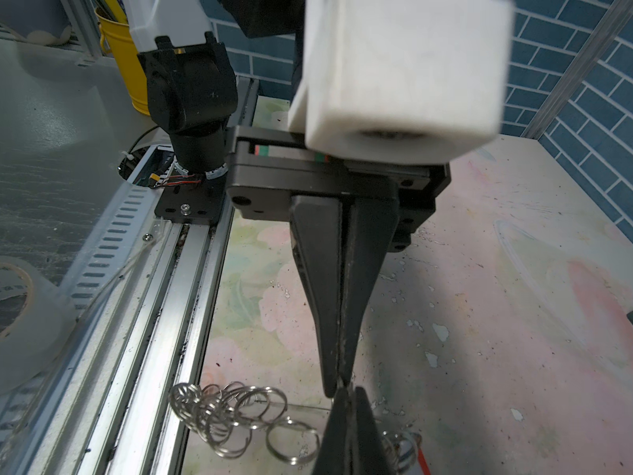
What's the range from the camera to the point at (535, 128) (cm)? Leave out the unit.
67
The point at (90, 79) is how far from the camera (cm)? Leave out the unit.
51
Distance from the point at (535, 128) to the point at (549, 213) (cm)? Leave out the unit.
35
